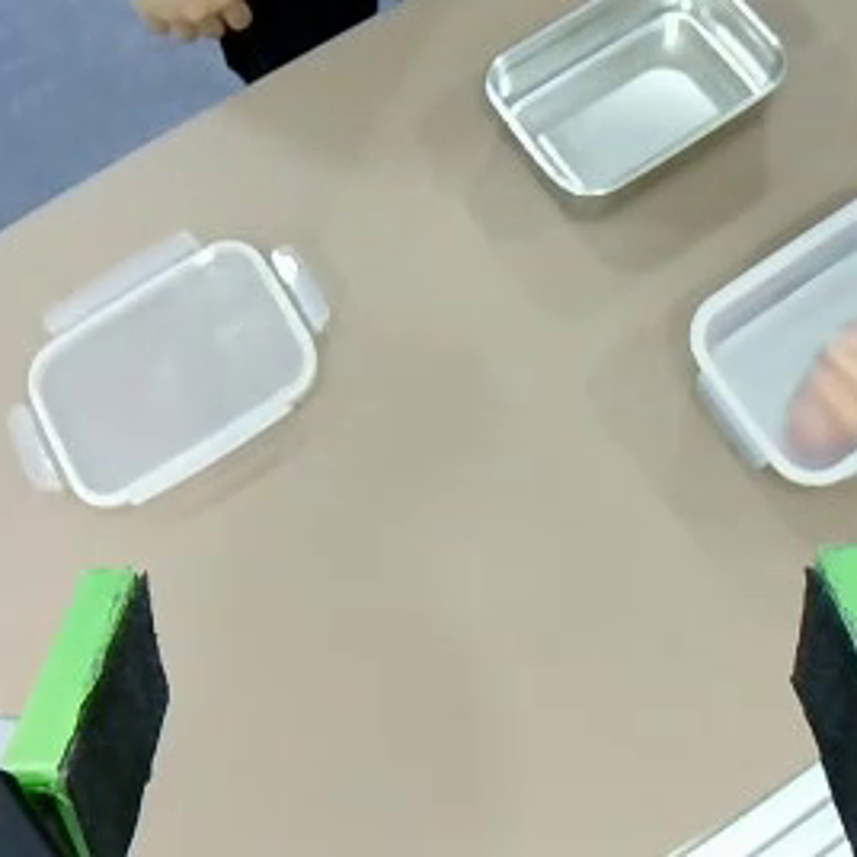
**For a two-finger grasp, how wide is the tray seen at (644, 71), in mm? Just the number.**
120

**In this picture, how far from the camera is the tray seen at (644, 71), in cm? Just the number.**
82.2

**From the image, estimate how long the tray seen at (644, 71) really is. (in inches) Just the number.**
7.2

